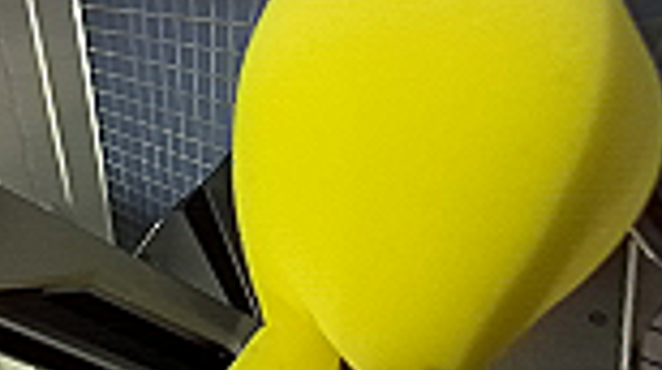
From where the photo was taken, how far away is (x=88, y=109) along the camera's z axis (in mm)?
908

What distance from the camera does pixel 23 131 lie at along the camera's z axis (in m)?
0.808

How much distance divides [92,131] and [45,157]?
12.2 cm

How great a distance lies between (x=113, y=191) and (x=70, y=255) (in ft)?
2.903

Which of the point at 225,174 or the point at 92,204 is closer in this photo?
the point at 225,174

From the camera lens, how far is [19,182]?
0.818m

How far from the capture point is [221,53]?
703 millimetres

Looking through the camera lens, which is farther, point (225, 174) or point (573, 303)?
point (225, 174)

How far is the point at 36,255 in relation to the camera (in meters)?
0.249

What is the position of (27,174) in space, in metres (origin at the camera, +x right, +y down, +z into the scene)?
(-0.693, -0.025, 0.828)

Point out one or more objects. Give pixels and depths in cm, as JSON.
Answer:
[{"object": "blue small-tiled floor", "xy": [161, 105], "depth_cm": 83.4}]

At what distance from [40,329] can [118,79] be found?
2.602 feet

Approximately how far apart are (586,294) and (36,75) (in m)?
1.044

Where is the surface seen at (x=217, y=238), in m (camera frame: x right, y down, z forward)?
(-0.161, 0.076, 0.522)

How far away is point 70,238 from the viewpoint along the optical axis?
10.51 inches

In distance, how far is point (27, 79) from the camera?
2.612 ft

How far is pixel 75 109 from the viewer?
2.893 ft

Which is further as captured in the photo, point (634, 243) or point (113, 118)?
point (113, 118)
